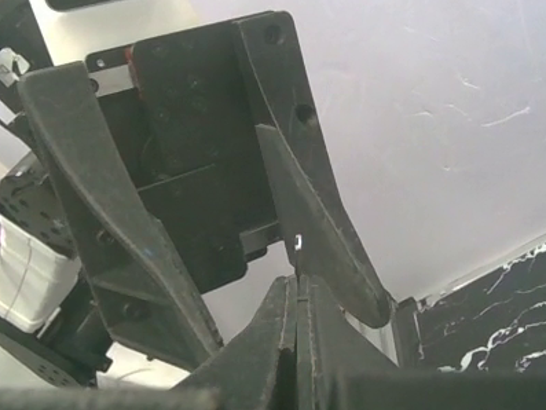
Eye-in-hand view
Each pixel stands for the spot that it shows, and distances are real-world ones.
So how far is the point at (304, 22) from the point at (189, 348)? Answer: ~54.0 cm
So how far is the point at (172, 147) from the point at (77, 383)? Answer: ~37.0 cm
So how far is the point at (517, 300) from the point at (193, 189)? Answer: ~56.3 cm
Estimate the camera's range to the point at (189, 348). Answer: ~18.7 cm
